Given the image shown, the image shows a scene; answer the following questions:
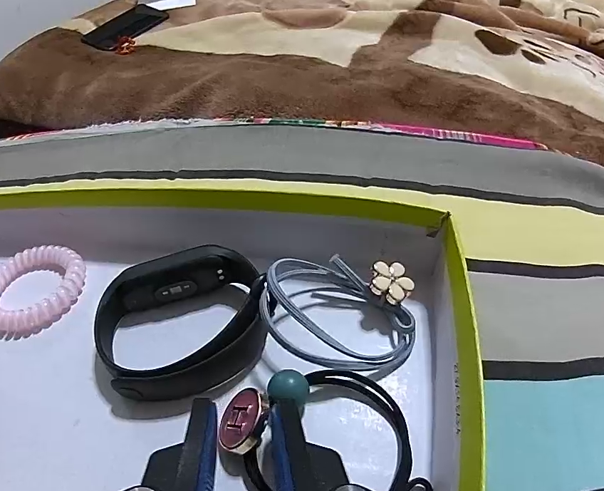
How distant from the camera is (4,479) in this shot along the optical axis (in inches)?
4.28

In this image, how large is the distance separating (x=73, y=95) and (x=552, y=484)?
646mm

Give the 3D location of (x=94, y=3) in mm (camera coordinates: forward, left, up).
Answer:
(1355, 739, 955)

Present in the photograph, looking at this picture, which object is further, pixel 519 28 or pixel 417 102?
pixel 519 28

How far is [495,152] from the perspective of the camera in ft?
0.795

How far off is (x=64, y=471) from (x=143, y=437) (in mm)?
31

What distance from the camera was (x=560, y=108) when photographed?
463mm

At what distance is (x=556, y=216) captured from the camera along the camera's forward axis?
0.668ft

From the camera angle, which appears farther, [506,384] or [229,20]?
[229,20]

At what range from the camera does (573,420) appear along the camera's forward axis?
12.4 cm

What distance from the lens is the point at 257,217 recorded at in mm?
171

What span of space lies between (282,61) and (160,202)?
16.56 inches

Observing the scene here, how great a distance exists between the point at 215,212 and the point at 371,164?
98 mm

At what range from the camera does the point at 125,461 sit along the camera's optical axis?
118 mm

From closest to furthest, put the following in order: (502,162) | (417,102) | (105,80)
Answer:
1. (502,162)
2. (417,102)
3. (105,80)

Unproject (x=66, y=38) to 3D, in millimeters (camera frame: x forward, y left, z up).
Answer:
(638, 398, 386)

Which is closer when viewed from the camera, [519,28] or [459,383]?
[459,383]

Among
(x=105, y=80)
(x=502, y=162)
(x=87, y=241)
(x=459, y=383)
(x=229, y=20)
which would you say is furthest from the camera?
(x=229, y=20)

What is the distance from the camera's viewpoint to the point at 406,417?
131mm

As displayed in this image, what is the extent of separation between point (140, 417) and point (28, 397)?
4.9cm

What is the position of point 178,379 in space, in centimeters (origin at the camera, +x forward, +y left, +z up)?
(12.9, 3.9, -4.2)

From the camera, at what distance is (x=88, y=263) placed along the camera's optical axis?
18.5 cm

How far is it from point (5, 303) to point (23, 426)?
6.8 cm
